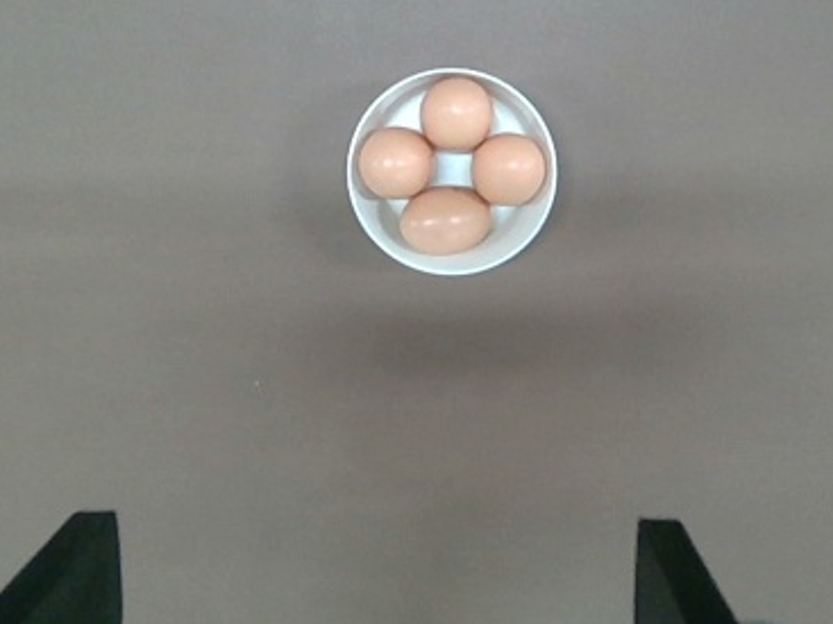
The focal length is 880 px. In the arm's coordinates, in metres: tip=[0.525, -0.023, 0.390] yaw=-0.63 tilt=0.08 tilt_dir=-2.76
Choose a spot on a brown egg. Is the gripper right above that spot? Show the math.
Brown egg: pixel (446, 223)
Going straight down, the gripper lands at: (443, 210)
Error right in the picture: about 0.001 m
Error up in the picture: about -0.008 m
Picture right, in the arm's axes = (cos(yaw), sin(yaw)) = (cos(-0.63), sin(-0.63)) = (0.808, -0.589)
Picture up, in the arm's axes = (-sin(yaw), cos(yaw)) = (0.589, 0.808)
Move = error right * picture right + error up * picture up = 0.001 * (0.808, -0.589) + (-0.008) * (0.589, 0.808) = (-0.004, -0.007) m
New position = tip + move = (0.525, -0.023) + (-0.004, -0.007) = (0.521, -0.030) m
Distance to move = sqrt((-0.004)^2 + (-0.007)^2) = 0.008 m
Lined up (within 0.02 m)? 0.008 < 0.02, so yes
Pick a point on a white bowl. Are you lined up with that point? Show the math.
White bowl: pixel (396, 110)
Going straight down, the gripper lands at: (443, 210)
Error right in the picture: about -0.029 m
Error up in the picture: about 0.057 m
Picture right, in the arm's axes = (cos(yaw), sin(yaw)) = (cos(-0.63), sin(-0.63)) = (0.808, -0.589)
Picture up, in the arm's axes = (-sin(yaw), cos(yaw)) = (0.589, 0.808)
Move = error right * picture right + error up * picture up = -0.029 * (0.808, -0.589) + 0.057 * (0.589, 0.808) = (0.010, 0.063) m
New position = tip + move = (0.525, -0.023) + (0.010, 0.063) = (0.535, 0.040) m
Distance to move = sqrt(0.010^2 + 0.063^2) = 0.064 m
Lined up (within 0.02 m)? 0.064 >= 0.02, so no
